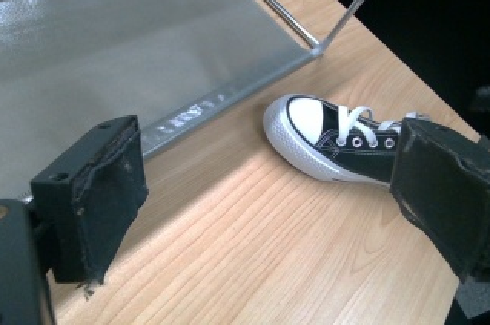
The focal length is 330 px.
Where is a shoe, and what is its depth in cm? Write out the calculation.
Location: (331, 140)
Endpoints: (320, 178), (336, 104)
Size in pixels = sqrt((336 - 320)^2 + (178 - 104)^2) = 76 px
Actual size: about 7.7 cm
Distance = focal length * actual size / size in pixels = 330 * 7.7 / 76 = 33.4 cm
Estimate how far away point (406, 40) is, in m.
0.645
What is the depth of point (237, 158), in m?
0.330
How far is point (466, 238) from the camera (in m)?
0.077
